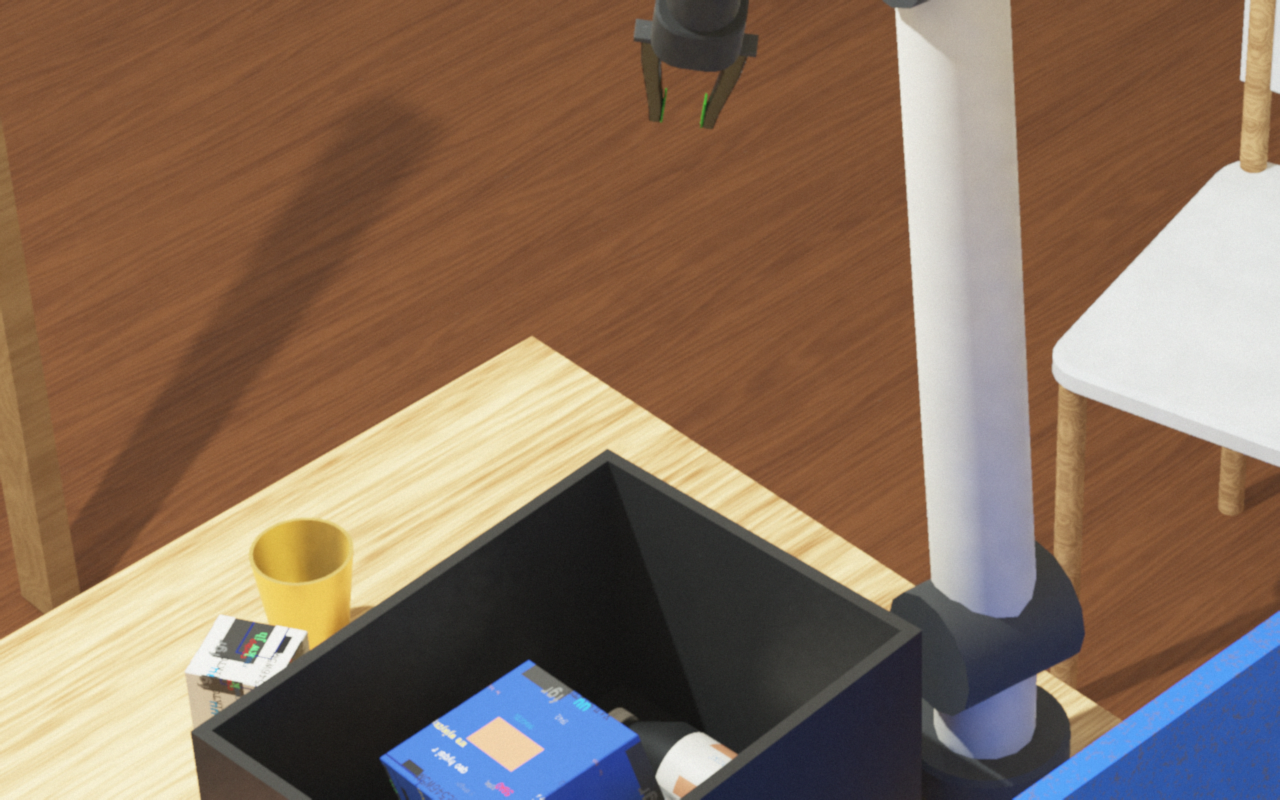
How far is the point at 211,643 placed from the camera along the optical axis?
9.511 feet

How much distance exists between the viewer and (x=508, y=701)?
2.727 meters

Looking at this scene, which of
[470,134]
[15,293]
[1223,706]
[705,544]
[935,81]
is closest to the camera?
[1223,706]

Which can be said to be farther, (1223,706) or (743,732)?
(743,732)

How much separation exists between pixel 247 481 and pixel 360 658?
1804 millimetres

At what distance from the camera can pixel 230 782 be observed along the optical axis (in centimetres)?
269.5

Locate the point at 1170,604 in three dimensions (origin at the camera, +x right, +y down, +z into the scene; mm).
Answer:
(571, 220, 4346)

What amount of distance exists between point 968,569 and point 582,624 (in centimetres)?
31.7

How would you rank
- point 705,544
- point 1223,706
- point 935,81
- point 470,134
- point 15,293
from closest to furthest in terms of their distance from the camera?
point 1223,706
point 935,81
point 705,544
point 15,293
point 470,134

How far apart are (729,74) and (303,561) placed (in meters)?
0.512

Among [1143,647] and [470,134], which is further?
[470,134]

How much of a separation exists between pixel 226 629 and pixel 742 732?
15.11 inches

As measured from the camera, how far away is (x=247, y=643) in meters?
2.897

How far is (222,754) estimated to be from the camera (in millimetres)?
2684

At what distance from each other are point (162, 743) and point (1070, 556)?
1330mm

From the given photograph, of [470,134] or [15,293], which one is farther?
[470,134]

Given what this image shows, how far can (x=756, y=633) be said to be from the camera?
2.880 metres

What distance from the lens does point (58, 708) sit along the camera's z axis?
305.2cm

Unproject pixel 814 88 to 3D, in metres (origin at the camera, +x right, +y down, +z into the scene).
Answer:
(0.223, -0.397, 5.154)

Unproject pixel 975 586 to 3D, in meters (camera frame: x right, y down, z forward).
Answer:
(0.234, 0.130, 2.823)

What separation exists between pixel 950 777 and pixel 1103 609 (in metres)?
1.465

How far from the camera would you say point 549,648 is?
116.33 inches

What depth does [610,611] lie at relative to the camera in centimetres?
299.3
